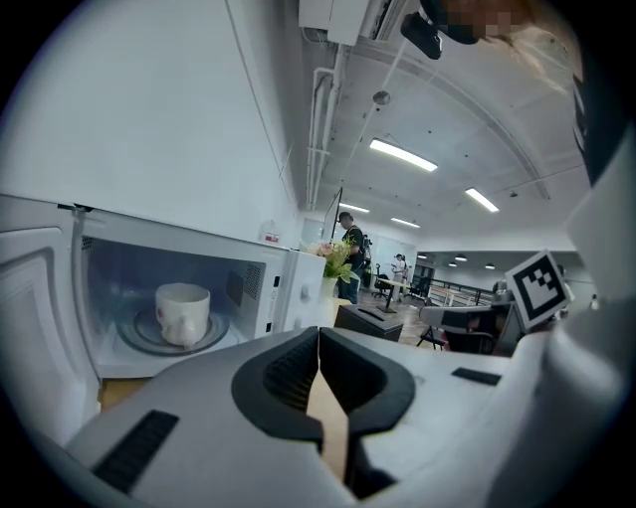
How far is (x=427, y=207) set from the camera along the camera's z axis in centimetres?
478.4

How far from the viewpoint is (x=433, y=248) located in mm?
5141

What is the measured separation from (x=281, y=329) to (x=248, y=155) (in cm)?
148.9

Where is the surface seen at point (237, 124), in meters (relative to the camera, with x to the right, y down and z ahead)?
(-0.601, -0.967, 0.832)

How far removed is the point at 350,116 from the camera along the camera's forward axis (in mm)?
2307

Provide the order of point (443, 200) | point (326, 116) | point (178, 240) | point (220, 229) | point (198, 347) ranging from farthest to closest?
point (443, 200) > point (326, 116) > point (220, 229) > point (198, 347) > point (178, 240)

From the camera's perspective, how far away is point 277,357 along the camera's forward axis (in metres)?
0.065

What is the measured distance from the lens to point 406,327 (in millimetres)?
2692

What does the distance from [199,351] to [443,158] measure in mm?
4374

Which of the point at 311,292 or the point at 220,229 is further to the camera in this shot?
the point at 220,229

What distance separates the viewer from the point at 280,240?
217.8 cm

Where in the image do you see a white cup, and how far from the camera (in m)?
(184, 312), 0.182 m

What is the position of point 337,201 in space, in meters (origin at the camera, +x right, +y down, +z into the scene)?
(0.210, -0.558, 1.529)

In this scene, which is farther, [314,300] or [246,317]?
[314,300]

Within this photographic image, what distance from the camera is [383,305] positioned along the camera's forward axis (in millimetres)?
4090

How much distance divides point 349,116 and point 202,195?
3127 millimetres

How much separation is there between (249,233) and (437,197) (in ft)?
17.986

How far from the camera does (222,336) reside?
25.9 cm
